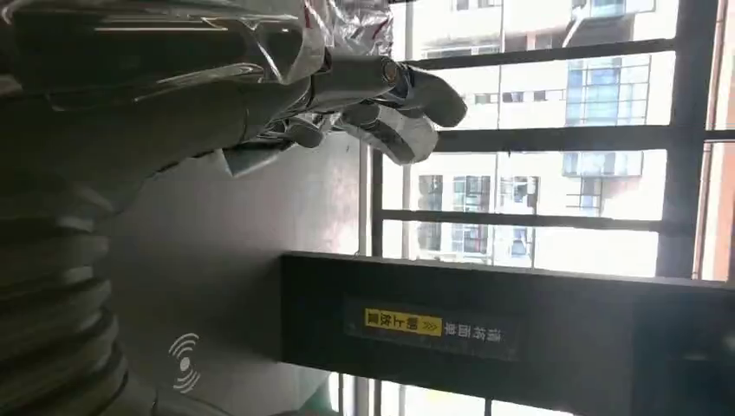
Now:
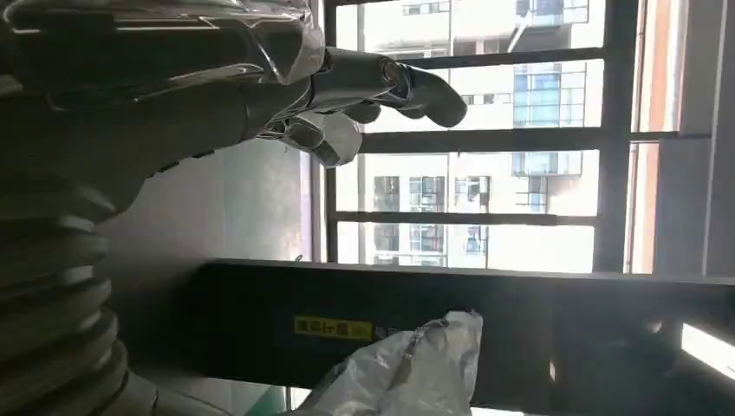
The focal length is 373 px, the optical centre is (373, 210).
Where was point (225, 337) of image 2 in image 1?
[297, 326]
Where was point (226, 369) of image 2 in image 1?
[297, 356]
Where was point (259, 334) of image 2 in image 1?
[330, 324]
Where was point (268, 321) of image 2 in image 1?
[339, 313]
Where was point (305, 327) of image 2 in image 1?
[375, 319]
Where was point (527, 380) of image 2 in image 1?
[605, 385]
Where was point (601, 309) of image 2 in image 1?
[690, 317]
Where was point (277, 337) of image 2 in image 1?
[348, 328]
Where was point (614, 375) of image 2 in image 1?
[706, 388]
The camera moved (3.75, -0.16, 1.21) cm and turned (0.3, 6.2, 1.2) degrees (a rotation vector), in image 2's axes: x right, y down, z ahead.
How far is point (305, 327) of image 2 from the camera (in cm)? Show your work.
In image 1: (375, 319)
Lens distortion: small
With the camera's turn undone = (375, 319) rotated by (-0.3, -6.2, -1.2) degrees = (337, 322)
Shift in x = 337 - 305 = 32 px
Pixels from centre = 337 - 373 = -36 px
Depth = (focal length × move right - pixels from centre × move ahead) / shift = (373 × 3.75 - (-36) × 1.21) / 32 = (1398.75 - (-43.56)) / 32 = 1442.31 / 32 = 45.1 cm
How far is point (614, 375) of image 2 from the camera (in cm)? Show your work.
In image 1: (706, 388)
Lens distortion: small
With the camera's turn undone = (706, 388) rotated by (-0.3, -6.2, -1.2) degrees = (644, 369)
Shift in x = 644 - 614 = 30 px
Pixels from centre = 644 - 373 = 271 px
Depth = (focal length × move right - pixels from centre × move ahead) / shift = (373 × 3.75 - 271 × 1.21) / 30 = (1398.75 - 327.91) / 30 = 1070.84 / 30 = 35.7 cm
